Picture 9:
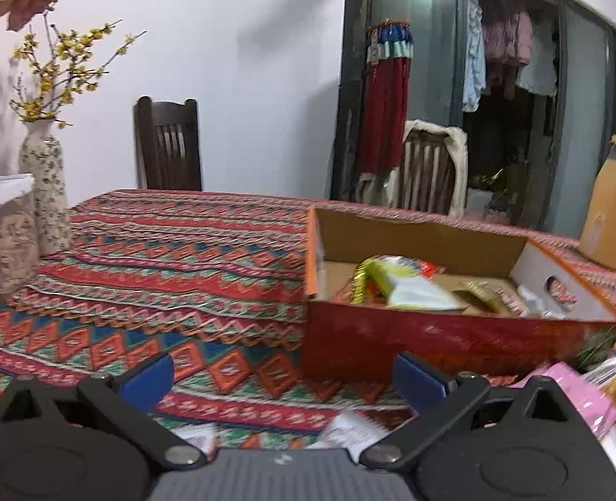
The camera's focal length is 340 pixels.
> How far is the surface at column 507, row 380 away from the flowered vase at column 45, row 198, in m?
0.568 metres.
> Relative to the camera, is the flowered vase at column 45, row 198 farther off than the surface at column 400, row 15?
No.
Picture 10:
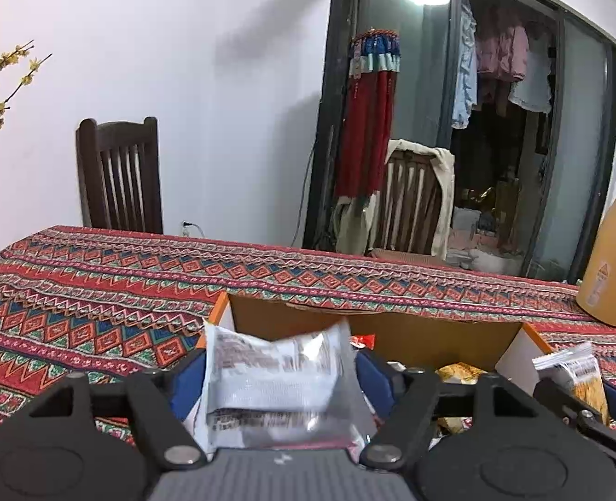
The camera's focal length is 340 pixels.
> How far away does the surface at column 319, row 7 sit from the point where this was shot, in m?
1.553 metres.
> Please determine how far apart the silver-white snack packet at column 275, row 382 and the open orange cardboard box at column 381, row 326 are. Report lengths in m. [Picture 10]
0.211 metres.
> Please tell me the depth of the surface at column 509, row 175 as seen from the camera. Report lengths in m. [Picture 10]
3.447 metres.
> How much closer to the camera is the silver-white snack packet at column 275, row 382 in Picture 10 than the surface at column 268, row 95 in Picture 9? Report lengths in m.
1.683 metres.
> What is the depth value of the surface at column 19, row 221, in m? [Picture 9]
0.291 metres.
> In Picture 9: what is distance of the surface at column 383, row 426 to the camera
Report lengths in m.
0.208 metres.
